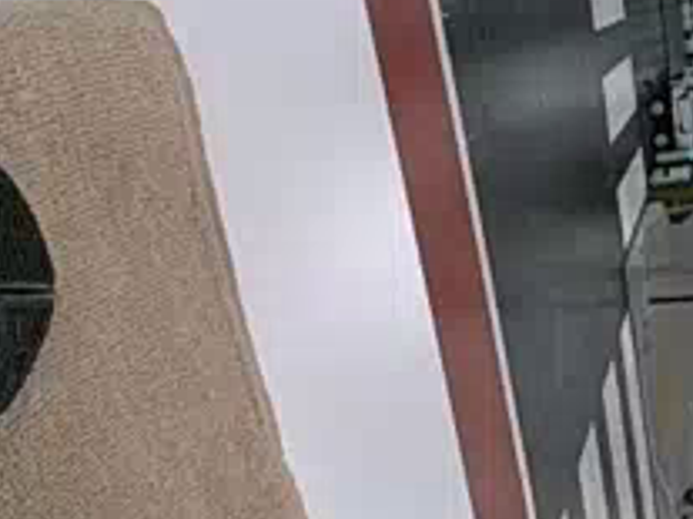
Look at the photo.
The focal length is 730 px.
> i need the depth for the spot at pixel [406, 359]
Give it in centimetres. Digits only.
43.6
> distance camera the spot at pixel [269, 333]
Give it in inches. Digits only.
12.6
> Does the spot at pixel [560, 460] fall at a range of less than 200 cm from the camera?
no
